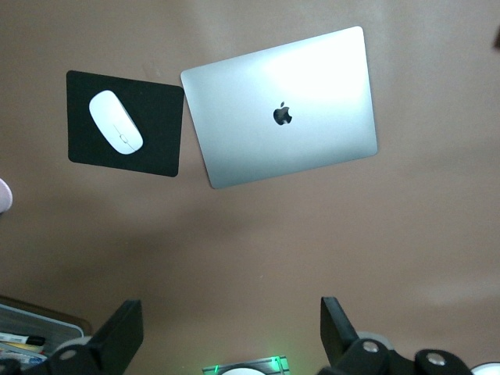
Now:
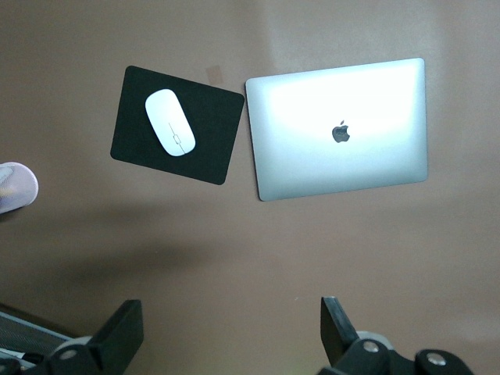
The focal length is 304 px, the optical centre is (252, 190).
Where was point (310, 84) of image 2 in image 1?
[246, 69]
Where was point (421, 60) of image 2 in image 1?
[360, 28]
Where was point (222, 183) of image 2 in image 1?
[175, 175]
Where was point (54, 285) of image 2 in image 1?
[44, 277]
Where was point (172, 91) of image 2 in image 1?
[112, 92]
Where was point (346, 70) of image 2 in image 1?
[281, 49]
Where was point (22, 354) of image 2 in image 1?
[25, 337]
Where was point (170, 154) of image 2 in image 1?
[121, 153]
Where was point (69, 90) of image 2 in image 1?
[19, 101]
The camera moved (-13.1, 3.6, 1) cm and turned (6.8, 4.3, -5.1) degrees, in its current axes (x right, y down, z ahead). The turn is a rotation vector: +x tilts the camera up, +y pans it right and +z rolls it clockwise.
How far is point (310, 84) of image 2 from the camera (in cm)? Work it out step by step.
Same point in image 1: (246, 69)
Lens distortion: small
Without the rotation = (246, 69) rotated by (-6.8, -4.3, 5.1) degrees = (233, 108)
Disparity in x = 233 - 310 = -77 px
Pixels from centre = 233 - 252 = -19 px
Depth = (focal length · move right - pixels from centre · move ahead) / disparity = (304 · (-13.1) - (-19) · 1) / (-77) = (-3982.4 - (-19)) / (-77) = -3963.4 / (-77) = 51.5 cm
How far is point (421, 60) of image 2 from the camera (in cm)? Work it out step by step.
Same point in image 1: (360, 28)
Lens distortion: small
Without the rotation = (360, 28) rotated by (-6.8, -4.3, 5.1) degrees = (341, 83)
Disparity in x = 341 - 421 = -80 px
Pixels from centre = 341 - 252 = 89 px
Depth = (focal length · move right - pixels from centre · move ahead) / disparity = (304 · (-13.1) - 89 · 1) / (-80) = (-3982.4 - 89) / (-80) = -4071.4 / (-80) = 50.9 cm
